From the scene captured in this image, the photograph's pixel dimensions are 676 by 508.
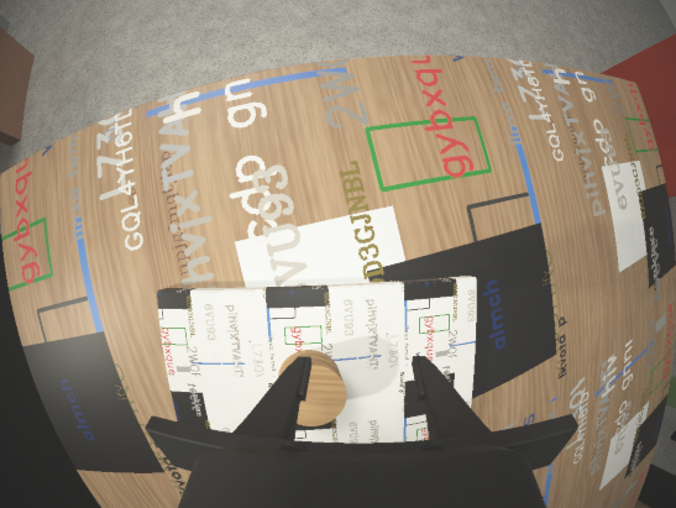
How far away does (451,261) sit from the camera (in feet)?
0.719

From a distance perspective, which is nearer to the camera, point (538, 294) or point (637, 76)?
point (538, 294)

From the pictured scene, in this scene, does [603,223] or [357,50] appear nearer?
[603,223]

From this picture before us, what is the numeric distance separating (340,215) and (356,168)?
35 millimetres

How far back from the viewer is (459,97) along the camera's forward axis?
22.0 cm

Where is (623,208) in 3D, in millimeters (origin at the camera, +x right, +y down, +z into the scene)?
(326, -50, 250)

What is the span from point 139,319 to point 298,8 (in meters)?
1.066

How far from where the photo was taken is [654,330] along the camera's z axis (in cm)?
26.6

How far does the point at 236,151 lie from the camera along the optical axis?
0.199 m

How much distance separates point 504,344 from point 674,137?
4.748 feet

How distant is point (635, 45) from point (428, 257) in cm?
261.8

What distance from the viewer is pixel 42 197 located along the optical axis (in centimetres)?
17.6

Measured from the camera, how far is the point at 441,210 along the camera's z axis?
21.8cm

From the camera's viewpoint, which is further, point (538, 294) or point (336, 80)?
point (538, 294)

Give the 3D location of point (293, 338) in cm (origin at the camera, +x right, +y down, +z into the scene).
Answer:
(-2.8, 5.3, 19.1)

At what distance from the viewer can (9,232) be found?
170 millimetres

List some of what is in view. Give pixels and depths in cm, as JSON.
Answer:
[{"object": "cylinder", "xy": [320, 389], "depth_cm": 16.6}, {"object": "book", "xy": [334, 321], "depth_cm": 19.4}]

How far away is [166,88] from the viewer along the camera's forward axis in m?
0.767
